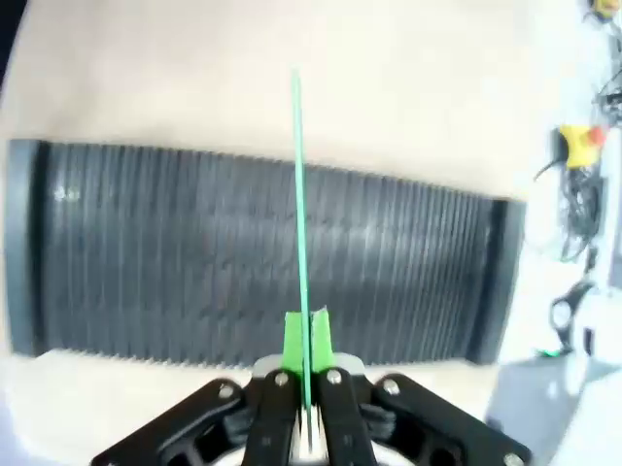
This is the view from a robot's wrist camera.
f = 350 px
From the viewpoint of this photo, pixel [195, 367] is 0.278 m away.
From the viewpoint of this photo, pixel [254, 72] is 0.280 m away.
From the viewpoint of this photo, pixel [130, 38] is 0.246 m away.
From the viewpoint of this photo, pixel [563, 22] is 0.555 m away.
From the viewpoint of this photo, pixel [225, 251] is 0.273 m away.
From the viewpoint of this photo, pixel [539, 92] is 0.552 m away.
